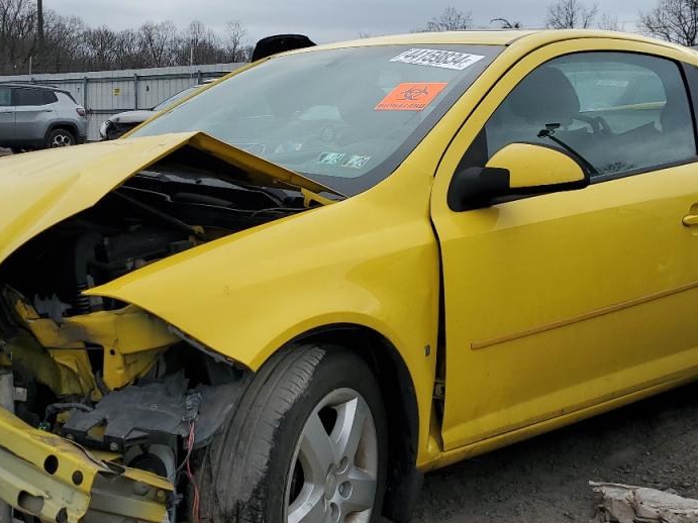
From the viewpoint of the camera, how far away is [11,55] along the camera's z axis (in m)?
46.9

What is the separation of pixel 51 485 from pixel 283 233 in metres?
0.88

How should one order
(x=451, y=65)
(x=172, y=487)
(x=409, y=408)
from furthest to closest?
1. (x=451, y=65)
2. (x=409, y=408)
3. (x=172, y=487)

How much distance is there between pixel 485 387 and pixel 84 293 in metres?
1.30

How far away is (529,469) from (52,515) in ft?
7.18

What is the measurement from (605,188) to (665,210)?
0.28 metres

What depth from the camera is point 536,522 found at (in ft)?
11.5

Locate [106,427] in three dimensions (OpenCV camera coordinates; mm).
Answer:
(-549, 376, 2383)

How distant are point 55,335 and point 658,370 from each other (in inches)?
89.0

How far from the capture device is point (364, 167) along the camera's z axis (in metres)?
3.14

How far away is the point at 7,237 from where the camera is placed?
251cm

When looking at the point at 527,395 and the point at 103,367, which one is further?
the point at 527,395

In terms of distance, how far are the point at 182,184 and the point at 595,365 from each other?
1535 mm

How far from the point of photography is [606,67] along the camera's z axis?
390 cm

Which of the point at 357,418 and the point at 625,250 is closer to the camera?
the point at 357,418

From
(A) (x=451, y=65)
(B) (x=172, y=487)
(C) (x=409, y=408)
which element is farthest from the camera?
(A) (x=451, y=65)

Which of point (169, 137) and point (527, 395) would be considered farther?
point (527, 395)

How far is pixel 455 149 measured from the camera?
10.5ft

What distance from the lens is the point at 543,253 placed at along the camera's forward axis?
3304 millimetres

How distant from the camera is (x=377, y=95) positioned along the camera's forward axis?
3.50m

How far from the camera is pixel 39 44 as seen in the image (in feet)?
105

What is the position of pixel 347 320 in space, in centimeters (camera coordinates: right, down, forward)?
(0, 15, 273)

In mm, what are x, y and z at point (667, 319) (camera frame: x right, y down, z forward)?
(1124, 207, 3820)
